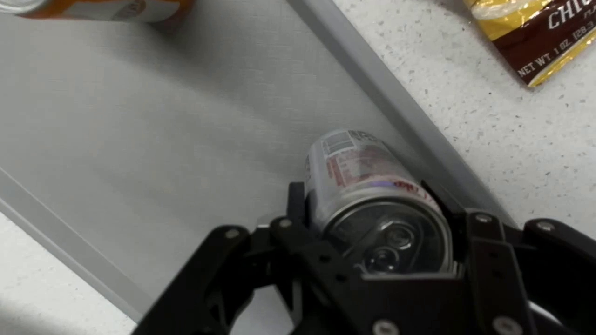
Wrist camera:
### Find the depth of the spot at column 468, row 30.
[A] 0.190 m [B] 0.095 m [C] 0.380 m [D] 0.760 m
A

### Does the camera see the spot at column 344, row 291 at a greater distance than the silver can seen at column 360, row 161?
[A] Yes [B] No
B

### Let me know whether the spot at column 32, row 88 is farther from the camera than 0.39 m.
[A] No [B] Yes
A

### Of the spot at column 90, row 72 and the spot at column 14, row 211, is the latter farther from the camera?
[A] Yes [B] No
A

